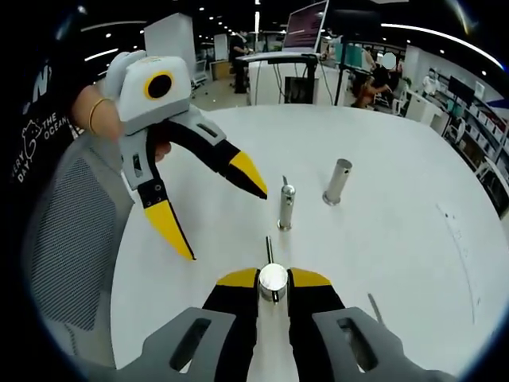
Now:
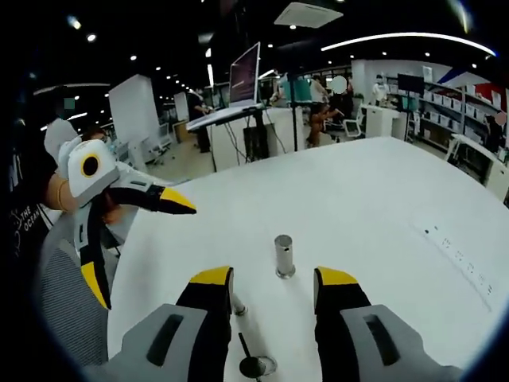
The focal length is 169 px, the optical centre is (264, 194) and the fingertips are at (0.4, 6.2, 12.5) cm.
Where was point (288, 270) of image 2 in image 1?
[333, 199]
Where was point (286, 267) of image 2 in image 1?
[334, 195]
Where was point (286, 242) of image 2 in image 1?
[347, 165]
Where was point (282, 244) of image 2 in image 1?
[343, 165]
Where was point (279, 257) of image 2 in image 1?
[333, 181]
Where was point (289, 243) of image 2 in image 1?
[348, 166]
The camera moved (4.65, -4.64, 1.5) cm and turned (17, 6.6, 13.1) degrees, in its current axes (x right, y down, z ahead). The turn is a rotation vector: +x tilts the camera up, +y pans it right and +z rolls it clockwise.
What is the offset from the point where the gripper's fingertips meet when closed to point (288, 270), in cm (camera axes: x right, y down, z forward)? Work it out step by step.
Match in image 1: (333, 199)
Lens distortion: too large to triangulate
Depth ≈ 19.7 cm
Right of the camera ≈ 2.9 cm
Down from the camera ≈ 9.7 cm
From the fingertips = (right, down, depth) − fingertips = (2.9, 9.7, 19.7) − (0.4, 6.2, 12.5) = (2.5, 3.5, 7.2) cm
Is that point where the fingertips would close? no
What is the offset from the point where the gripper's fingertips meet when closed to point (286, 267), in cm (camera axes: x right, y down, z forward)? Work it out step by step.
Match in image 1: (334, 195)
Lens distortion: too large to triangulate
Depth ≈ 19.2 cm
Right of the camera ≈ 2.7 cm
Down from the camera ≈ 9.0 cm
From the fingertips = (right, down, depth) − fingertips = (2.7, 9.0, 19.2) − (0.4, 6.2, 12.5) = (2.3, 2.8, 6.7) cm
Is that point where the fingertips would close? no
